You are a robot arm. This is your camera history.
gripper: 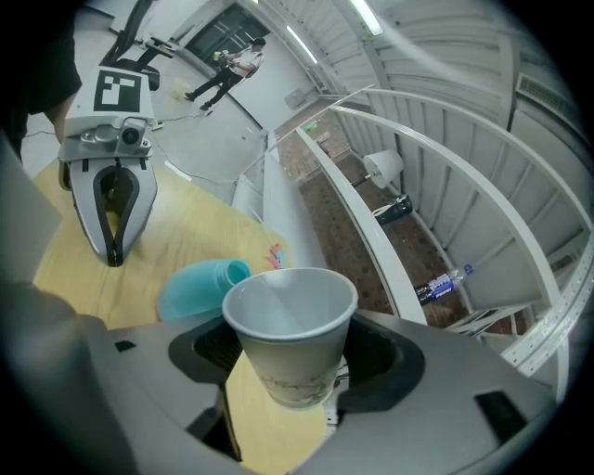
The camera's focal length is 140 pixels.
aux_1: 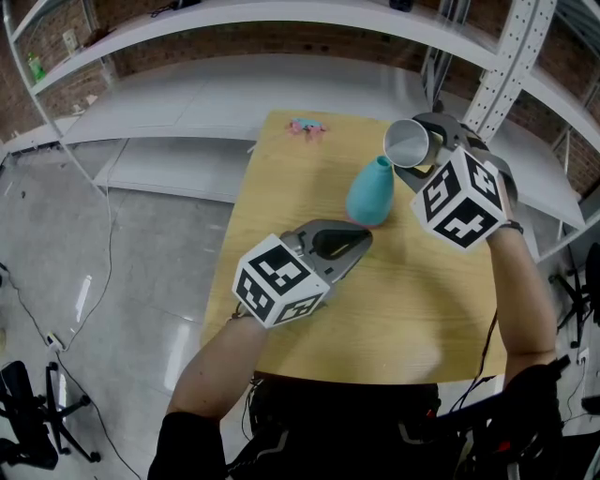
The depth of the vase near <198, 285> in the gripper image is 96 millimeters.
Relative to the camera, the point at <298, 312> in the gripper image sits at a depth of 107 millimeters.
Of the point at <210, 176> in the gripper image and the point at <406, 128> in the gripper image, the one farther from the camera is the point at <210, 176> in the gripper image.
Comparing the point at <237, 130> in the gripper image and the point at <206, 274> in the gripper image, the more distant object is the point at <237, 130> in the gripper image.
